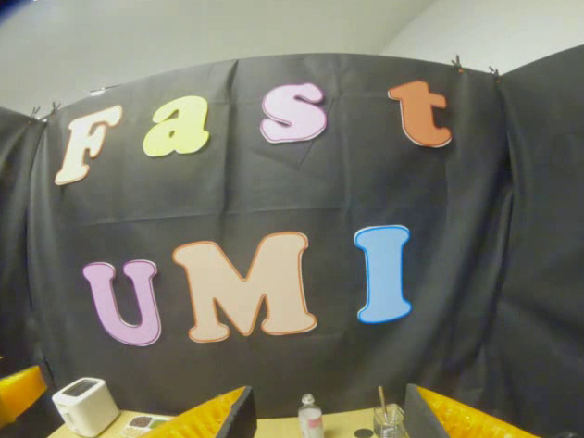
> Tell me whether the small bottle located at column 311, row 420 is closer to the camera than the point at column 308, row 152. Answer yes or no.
yes
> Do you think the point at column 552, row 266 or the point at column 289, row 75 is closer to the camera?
point at column 552, row 266
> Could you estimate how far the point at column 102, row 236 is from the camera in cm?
72.8
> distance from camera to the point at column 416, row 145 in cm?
78.9
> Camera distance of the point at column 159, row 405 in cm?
68.8
